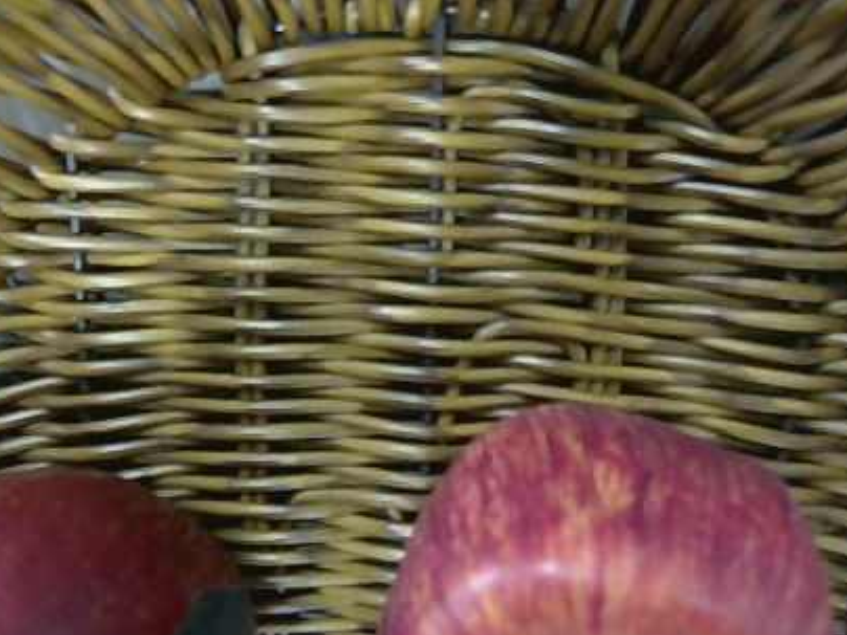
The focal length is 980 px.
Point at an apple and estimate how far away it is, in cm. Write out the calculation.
Location: (606, 604)
Edge pixels: (388, 604), (829, 604)
Size in the image = 829 - 388 = 441 px
True size ≈ 6.4 cm
Distance from the camera = focal length · true size / size in the image = 980 · 6.4 / 441 = 14.2 cm
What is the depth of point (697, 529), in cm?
13.7
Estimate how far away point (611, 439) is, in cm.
15.0
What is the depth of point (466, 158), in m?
0.19
